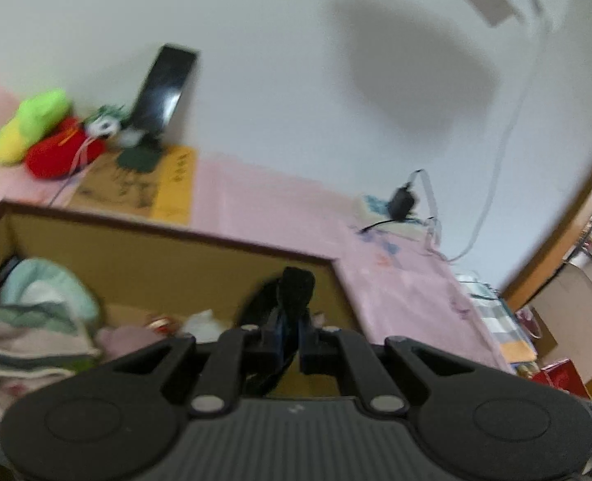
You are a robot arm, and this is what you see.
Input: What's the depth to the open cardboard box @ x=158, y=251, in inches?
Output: Around 9.1 inches.
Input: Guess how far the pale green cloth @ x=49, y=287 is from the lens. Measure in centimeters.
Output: About 19.5 centimeters.
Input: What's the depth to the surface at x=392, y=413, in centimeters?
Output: 5.4 centimeters or so.
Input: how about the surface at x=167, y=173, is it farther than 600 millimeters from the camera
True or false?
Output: False.
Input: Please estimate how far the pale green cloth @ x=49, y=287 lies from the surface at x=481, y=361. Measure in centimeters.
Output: Approximately 58.7 centimeters.
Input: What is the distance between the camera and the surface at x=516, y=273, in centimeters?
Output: I'd say 121.2 centimeters.
